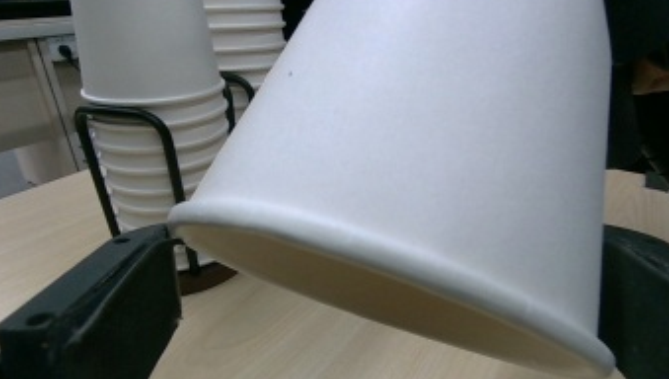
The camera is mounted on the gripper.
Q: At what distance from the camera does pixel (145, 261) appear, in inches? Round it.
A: 3in
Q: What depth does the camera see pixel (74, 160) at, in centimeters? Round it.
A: 127cm
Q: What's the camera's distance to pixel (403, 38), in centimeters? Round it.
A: 7cm
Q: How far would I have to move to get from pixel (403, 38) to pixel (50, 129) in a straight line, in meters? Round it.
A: 1.40m
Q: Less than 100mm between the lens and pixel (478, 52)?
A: yes
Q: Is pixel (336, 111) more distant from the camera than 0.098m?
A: no
